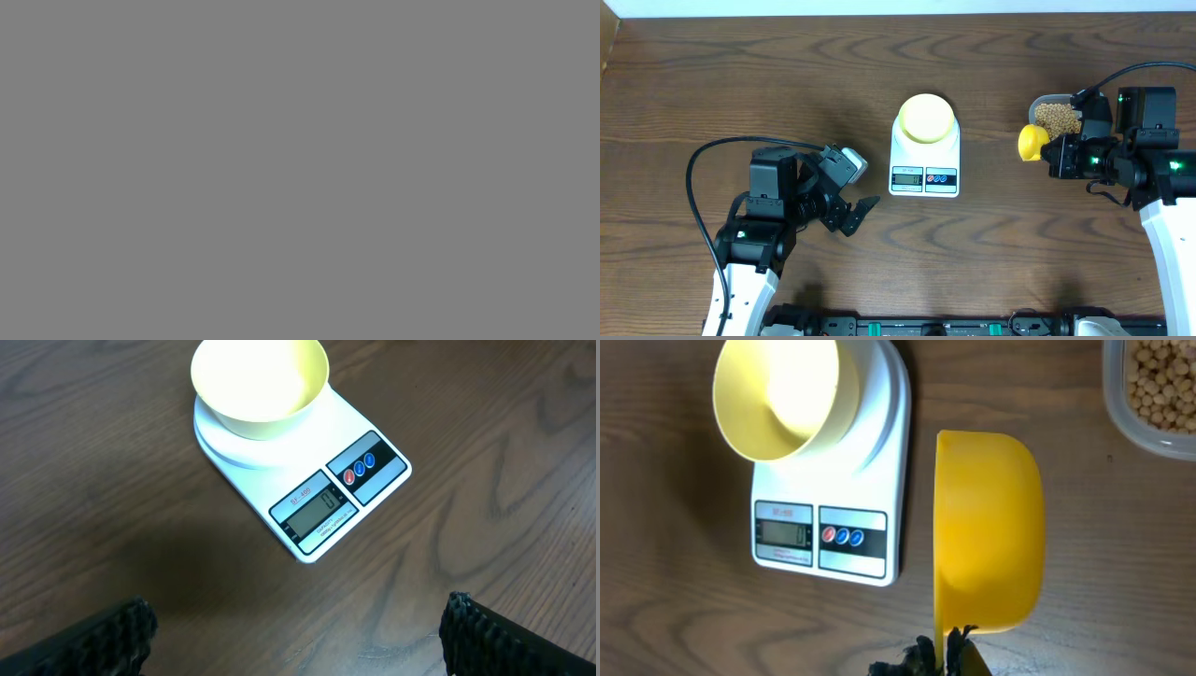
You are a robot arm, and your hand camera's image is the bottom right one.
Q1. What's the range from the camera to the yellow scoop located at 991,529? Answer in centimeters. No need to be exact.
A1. 10 cm.

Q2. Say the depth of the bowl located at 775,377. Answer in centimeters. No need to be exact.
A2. 35 cm.

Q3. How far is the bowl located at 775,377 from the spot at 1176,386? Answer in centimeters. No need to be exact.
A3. 29 cm.

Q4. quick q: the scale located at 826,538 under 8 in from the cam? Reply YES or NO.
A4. NO.

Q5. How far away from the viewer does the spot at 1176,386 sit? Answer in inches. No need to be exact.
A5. 9 in.

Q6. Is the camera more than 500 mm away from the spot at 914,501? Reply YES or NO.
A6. NO.

